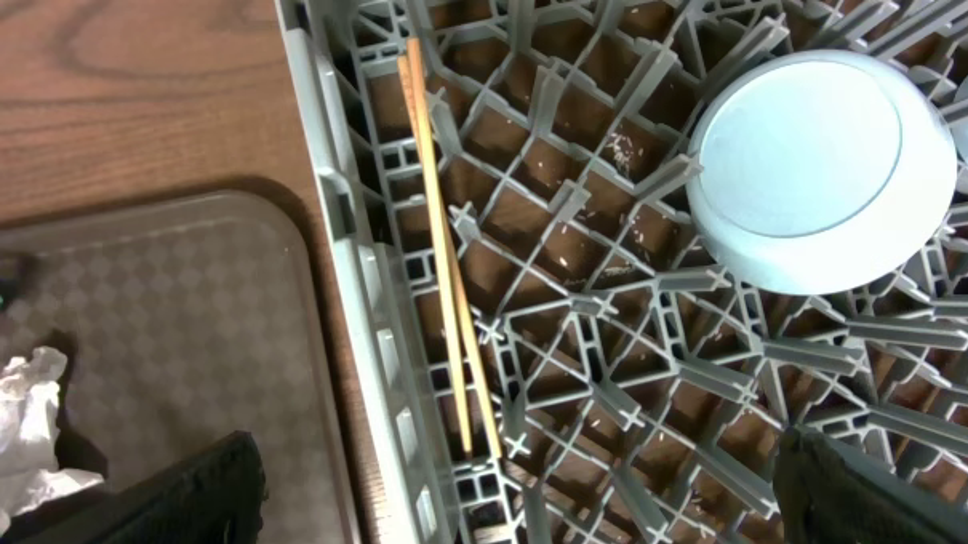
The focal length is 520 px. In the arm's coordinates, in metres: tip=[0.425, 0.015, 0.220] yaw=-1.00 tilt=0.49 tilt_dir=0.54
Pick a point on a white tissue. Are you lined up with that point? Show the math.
White tissue: pixel (34, 485)
Where the gripper would land: (503, 366)
Gap right in the image ≈ -0.276 m
Gap up in the image ≈ -0.070 m
Image right, in the arm's axes = (cos(yaw), sin(yaw)) = (cos(-1.00), sin(-1.00)) = (0.540, -0.841)
Image up, in the arm's axes = (-sin(yaw), cos(yaw)) = (0.841, 0.540)
Move = gap right × image right + gap up × image up = -0.276 × (0.540, -0.841) + (-0.070) × (0.841, 0.540) = (-0.208, 0.194) m
Target = tip + move = (0.425, 0.015) + (-0.208, 0.194) = (0.217, 0.209) m
Length of the move = √((-0.208)² + 0.194²) = 0.284 m
Lined up (within 0.02 m)? 0.284 ≥ 0.02, so no
